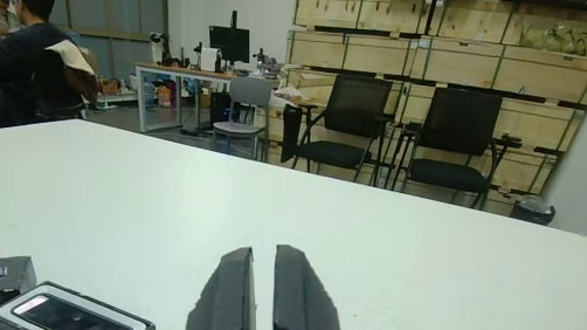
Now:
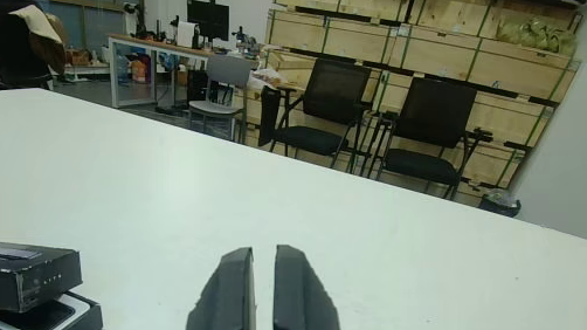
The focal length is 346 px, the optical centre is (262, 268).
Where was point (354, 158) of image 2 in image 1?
[378, 170]
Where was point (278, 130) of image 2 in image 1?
[301, 146]
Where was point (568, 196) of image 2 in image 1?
out of view
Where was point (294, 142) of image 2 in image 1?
[316, 156]
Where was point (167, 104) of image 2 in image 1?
[192, 126]
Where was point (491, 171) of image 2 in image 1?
[522, 177]
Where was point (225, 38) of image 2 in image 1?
[246, 60]
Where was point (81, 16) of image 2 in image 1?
[109, 48]
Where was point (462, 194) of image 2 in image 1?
[492, 202]
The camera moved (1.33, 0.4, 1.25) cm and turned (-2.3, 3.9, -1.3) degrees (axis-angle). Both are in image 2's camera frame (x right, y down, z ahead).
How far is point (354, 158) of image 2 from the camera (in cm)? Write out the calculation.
Match in image 1: (378, 170)
Lens distortion: small
Corrected for the turn = (378, 170) rotated by (2.3, -3.9, 1.3) degrees = (356, 159)
Disparity in x = 356 - 354 = 2 px, too small to triangulate
Depth by eye ≈ 258.2 cm
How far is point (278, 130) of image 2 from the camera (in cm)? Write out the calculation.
Match in image 1: (301, 146)
Lens distortion: small
Corrected for the turn = (301, 146) rotated by (2.3, -3.9, 1.3) degrees = (281, 132)
Disparity in x = 281 - 278 = 3 px, too small to triangulate
Depth by eye ≈ 236.4 cm
